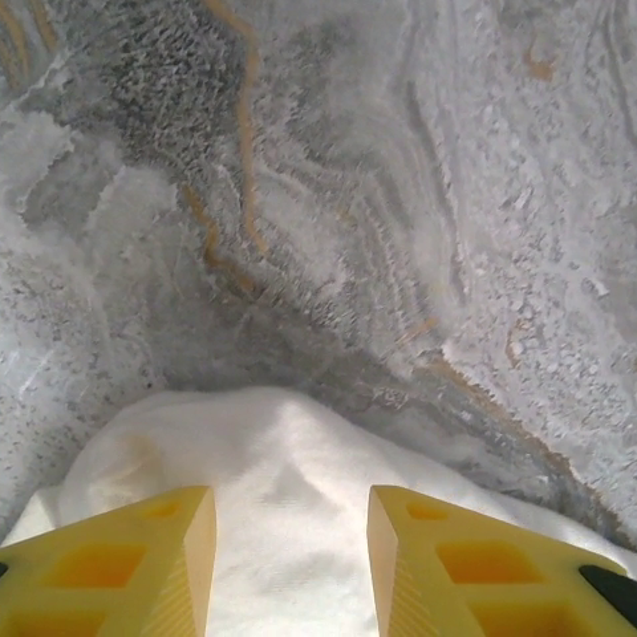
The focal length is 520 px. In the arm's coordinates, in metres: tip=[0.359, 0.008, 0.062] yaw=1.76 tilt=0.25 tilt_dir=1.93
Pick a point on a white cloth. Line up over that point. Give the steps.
White cloth: at (291, 470)
Spot straight below the gripper: (264, 438)
Error right in the picture: about 0.006 m
Error up in the picture: about -0.008 m
Picture right, in the arm's axes = (cos(yaw), sin(yaw)) = (cos(1.76), sin(1.76)) = (-0.188, 0.982)
Picture up, in the arm's axes = (-sin(yaw), cos(yaw)) = (-0.982, -0.188)
Move = error right * picture right + error up * picture up = 0.006 * (-0.188, 0.982) + (-0.008) * (-0.982, -0.188) = (0.007, 0.007) m
Target = tip + move = (0.359, 0.008) + (0.007, 0.007) = (0.366, 0.015) m
Length of the move = sqrt(0.007^2 + 0.007^2) = 0.010 m
Lined up already (within 0.02 m)? 0.010 < 0.02, so yes
